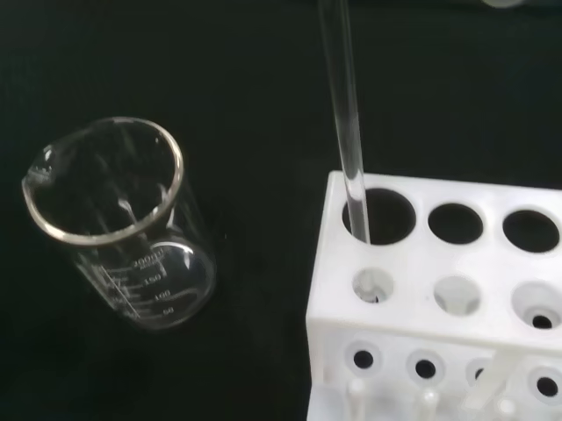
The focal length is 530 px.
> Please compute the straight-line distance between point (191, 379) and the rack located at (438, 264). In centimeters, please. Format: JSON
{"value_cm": 14.5}
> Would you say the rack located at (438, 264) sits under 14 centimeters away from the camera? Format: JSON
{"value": false}
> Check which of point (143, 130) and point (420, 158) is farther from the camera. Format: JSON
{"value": "point (420, 158)"}
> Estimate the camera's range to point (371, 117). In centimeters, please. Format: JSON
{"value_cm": 37.2}
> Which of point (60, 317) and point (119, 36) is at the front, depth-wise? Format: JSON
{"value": "point (60, 317)"}
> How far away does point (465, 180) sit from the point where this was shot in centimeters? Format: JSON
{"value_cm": 33.6}
